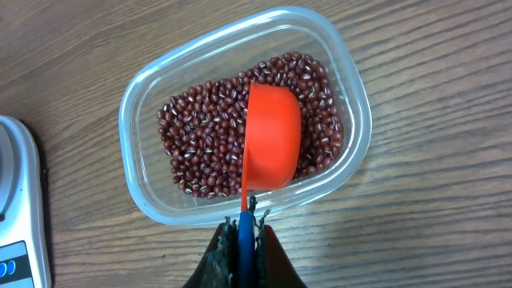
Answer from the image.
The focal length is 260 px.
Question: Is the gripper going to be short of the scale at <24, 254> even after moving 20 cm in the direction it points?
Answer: no

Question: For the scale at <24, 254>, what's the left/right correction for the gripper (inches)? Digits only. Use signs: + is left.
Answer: 9.6

